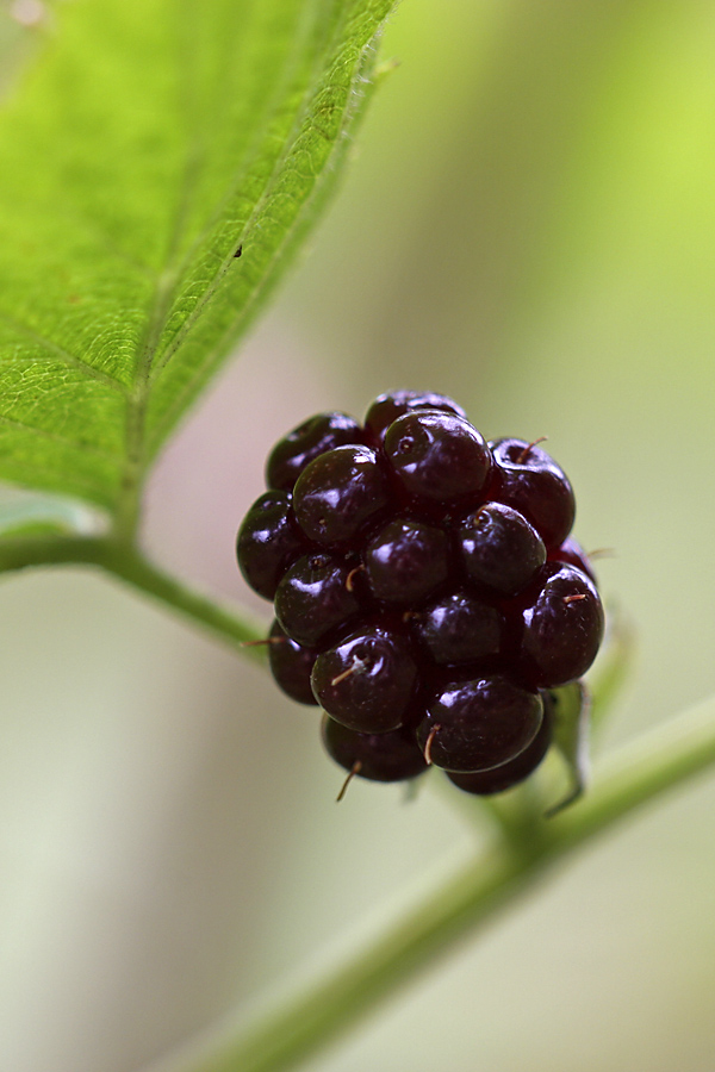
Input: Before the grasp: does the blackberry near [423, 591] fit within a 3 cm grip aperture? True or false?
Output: True.
